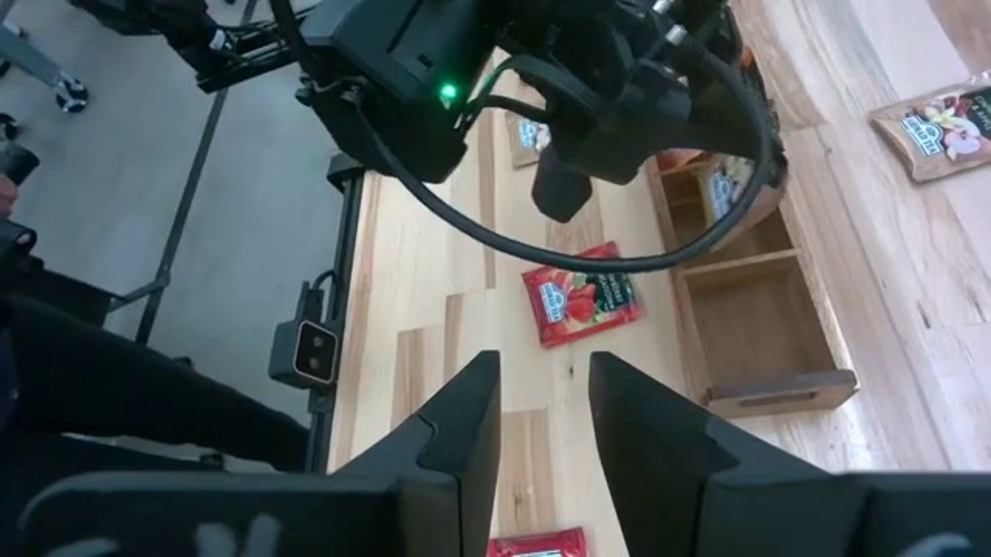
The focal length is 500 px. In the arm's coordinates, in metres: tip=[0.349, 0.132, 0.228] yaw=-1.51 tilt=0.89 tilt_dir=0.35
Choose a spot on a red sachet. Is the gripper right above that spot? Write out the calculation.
Red sachet: pixel (581, 297)
Where the gripper would land: (642, 481)
Error right in the picture ≈ -0.028 m
Error up in the picture ≈ 0.128 m
Picture right, in the arm's axes = (cos(yaw), sin(yaw)) = (cos(-1.51), sin(-1.51)) = (0.061, -0.998)
Picture up, in the arm's axes = (-sin(yaw), cos(yaw)) = (0.998, 0.061)
Move = error right * picture right + error up * picture up = -0.028 * (0.061, -0.998) + 0.128 * (0.998, 0.061) = (0.126, 0.036) m
Goal = tip + move = (0.349, 0.132) + (0.126, 0.036) = (0.475, 0.168) m
Distance to move = sqrt(0.126^2 + 0.036^2) = 0.131 m
Lined up (within 0.02 m)? 0.131 >= 0.02, so no
